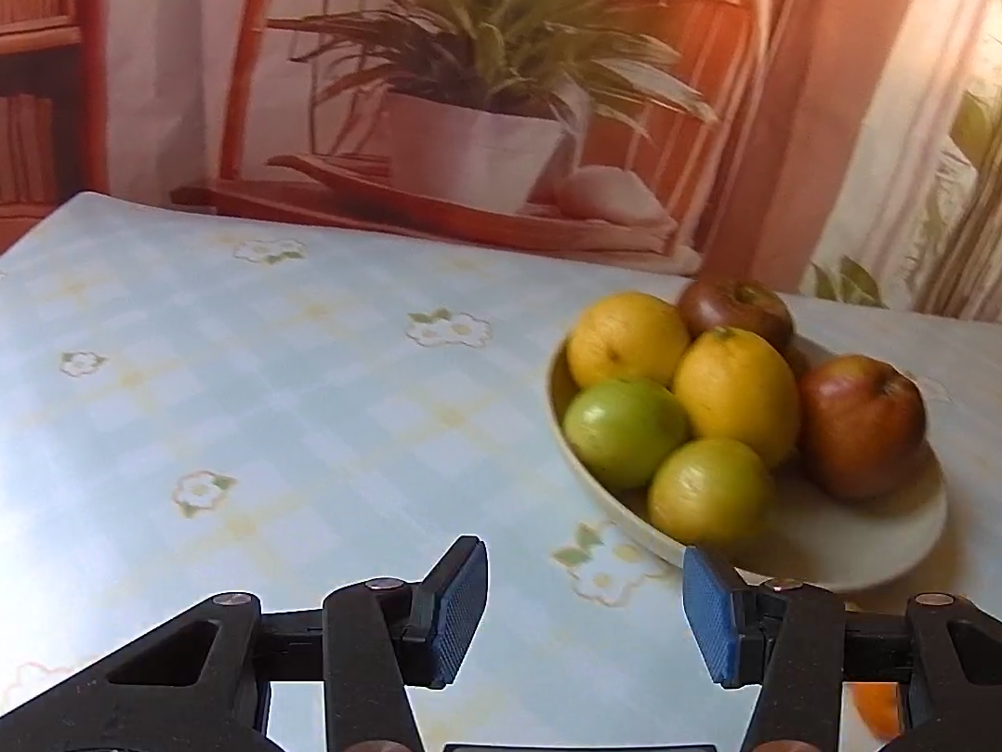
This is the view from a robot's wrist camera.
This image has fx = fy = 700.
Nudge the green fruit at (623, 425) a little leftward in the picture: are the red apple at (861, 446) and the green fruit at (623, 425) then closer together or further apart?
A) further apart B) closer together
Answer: A
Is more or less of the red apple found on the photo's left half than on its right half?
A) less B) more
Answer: A
